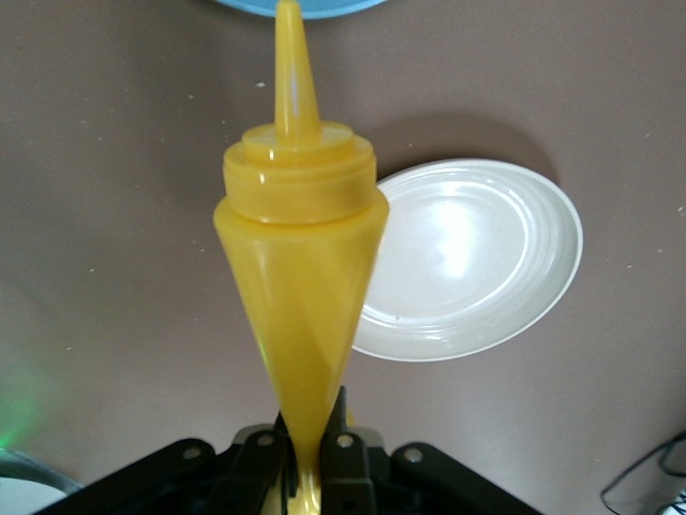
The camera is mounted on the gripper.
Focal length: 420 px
Input: Camera-wise, the spot at pixel column 325, row 366 or the spot at pixel column 476, row 210, which is closer?
Output: The spot at pixel column 325, row 366 sits closer.
Input: Who's farther from the camera here, the spot at pixel column 561, row 426 or the bottle at pixel column 301, row 258?
Output: The spot at pixel column 561, row 426 lies farther out.
Input: If I'm looking through this camera, how far away is the spot at pixel column 390, row 400?
Output: Around 465 mm.
Input: How much distance lies between the spot at pixel column 91, row 445 and the spot at pixel column 476, row 210, point to point?
Output: I get 525 mm.
